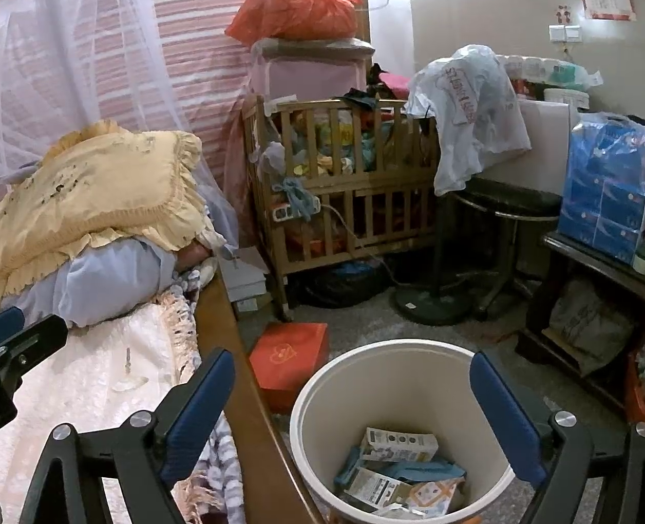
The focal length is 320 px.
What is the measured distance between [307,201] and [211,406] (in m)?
1.027

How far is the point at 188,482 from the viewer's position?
22.8 centimetres

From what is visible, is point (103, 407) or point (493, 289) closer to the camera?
point (103, 407)

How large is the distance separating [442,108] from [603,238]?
61.5cm

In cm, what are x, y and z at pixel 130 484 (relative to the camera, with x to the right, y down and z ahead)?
(-4.4, 4.8, 4.7)

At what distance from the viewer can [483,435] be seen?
0.344m

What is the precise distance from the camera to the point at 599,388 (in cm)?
59.6

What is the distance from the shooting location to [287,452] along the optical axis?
282mm

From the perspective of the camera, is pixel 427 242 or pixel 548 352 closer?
pixel 548 352

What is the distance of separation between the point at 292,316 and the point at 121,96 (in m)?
1.368

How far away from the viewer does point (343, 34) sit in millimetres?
1074

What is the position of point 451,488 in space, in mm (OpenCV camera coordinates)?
(175, 321, 334)

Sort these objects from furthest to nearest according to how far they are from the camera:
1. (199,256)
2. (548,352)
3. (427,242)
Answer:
(427,242), (548,352), (199,256)

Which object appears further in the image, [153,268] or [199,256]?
[199,256]

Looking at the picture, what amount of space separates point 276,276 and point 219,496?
1.035m

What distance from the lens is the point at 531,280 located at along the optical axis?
1.178 m

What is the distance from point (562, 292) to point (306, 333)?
2.756 ft

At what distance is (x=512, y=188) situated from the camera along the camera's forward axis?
953 mm

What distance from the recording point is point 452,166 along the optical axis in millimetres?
910

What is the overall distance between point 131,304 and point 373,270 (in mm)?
979

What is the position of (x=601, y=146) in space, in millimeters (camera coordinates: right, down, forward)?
(720, -311, 542)

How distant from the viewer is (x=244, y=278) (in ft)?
4.046

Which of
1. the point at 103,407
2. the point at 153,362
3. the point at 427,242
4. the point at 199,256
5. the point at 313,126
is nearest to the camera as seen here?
the point at 103,407
